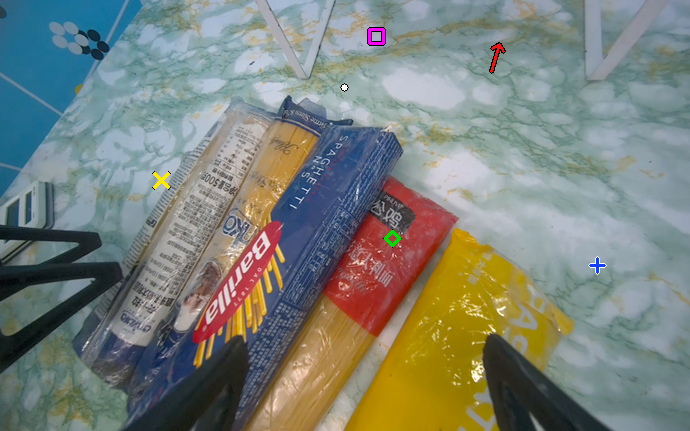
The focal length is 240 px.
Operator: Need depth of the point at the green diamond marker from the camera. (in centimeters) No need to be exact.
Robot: 18 cm
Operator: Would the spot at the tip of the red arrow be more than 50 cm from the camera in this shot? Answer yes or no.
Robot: no
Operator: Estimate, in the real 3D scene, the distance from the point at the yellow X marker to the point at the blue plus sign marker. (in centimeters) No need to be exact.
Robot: 43 cm
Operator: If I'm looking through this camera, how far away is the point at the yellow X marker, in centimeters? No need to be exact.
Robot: 32 cm
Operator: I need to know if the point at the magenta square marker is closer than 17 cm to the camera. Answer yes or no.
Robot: no
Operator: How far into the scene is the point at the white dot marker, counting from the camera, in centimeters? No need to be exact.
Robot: 27 cm
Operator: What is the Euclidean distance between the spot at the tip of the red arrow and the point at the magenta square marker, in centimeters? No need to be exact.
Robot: 13 cm
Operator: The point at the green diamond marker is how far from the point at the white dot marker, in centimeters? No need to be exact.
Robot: 18 cm
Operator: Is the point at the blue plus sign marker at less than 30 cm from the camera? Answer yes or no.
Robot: yes
